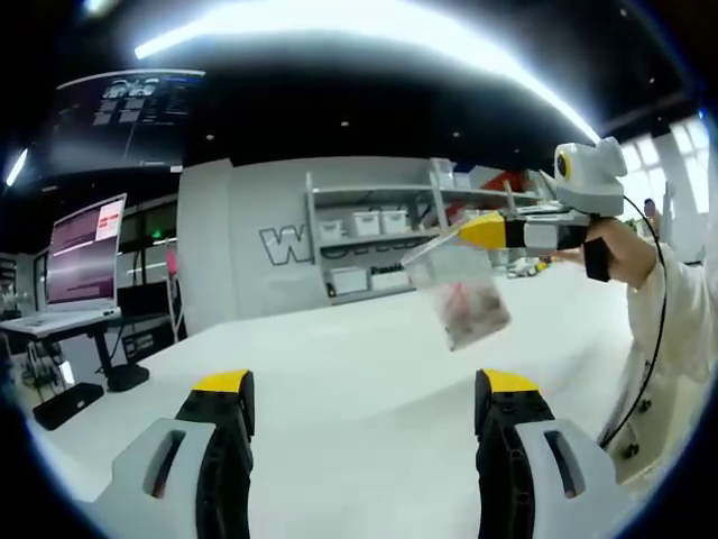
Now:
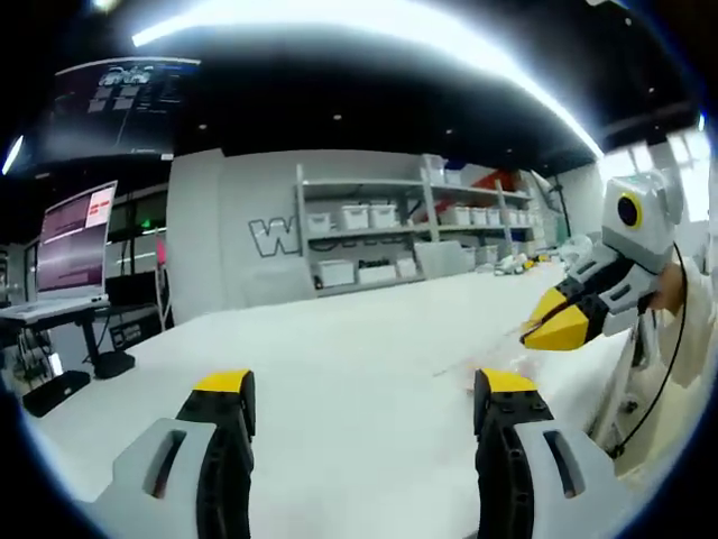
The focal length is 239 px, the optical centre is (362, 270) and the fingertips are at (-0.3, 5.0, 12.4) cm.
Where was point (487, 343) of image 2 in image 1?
[500, 347]
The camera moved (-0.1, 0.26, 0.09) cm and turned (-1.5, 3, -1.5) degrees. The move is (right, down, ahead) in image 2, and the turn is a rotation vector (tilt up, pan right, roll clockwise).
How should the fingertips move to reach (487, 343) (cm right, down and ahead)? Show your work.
Same point in image 1: (500, 347)
Lens distortion: too large to triangulate
Depth by eye ≈ 29.3 cm
Right of the camera ≈ 17.7 cm
Down from the camera ≈ 10.2 cm
From the fingertips = (right, down, depth) - fingertips = (17.7, 10.2, 29.3) - (-0.3, 5.0, 12.4) = (18.0, 5.2, 16.9) cm
Between the fingers? no
